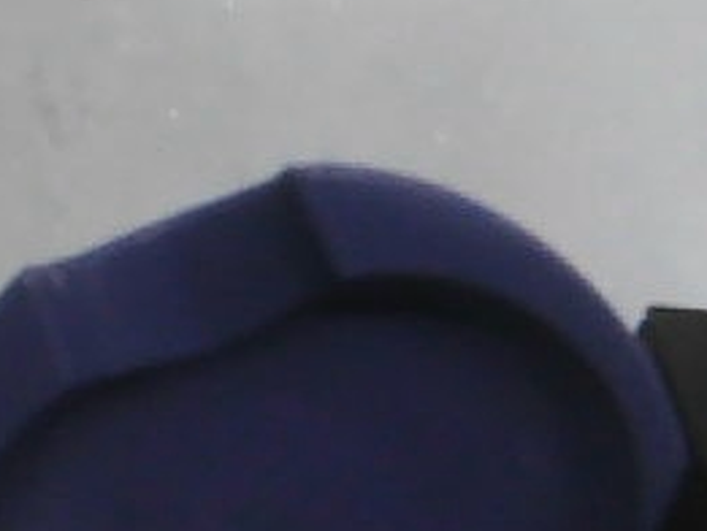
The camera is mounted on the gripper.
Input: Who is nearer to the camera, the lid located at (234, 44) or the point at (223, 413)?
Output: The closer one is the point at (223, 413).
Input: Who is nearer to the camera, the point at (253, 117) or the point at (172, 489)?
Output: The closer one is the point at (172, 489).
Input: What's the z-distance of the point at (402, 242) from the camera (centimeters)?
Output: The camera is 8.4 cm from the point at (402, 242).
